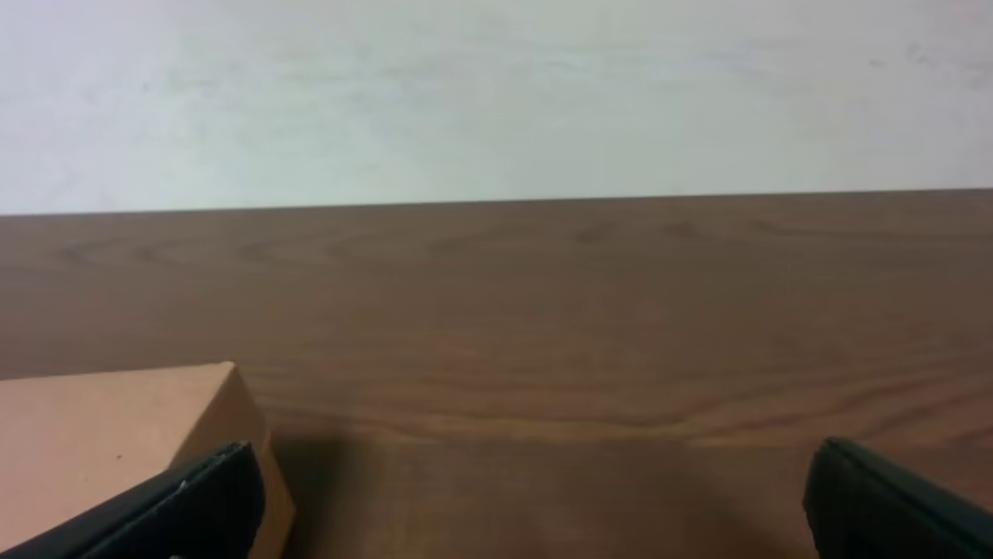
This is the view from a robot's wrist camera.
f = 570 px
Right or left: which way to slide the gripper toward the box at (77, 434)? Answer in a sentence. Pretty sure it's left.
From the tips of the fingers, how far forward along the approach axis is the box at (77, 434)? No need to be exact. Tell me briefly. Around 88 mm to go.
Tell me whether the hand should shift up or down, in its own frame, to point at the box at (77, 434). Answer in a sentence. It's down in the gripper's frame.
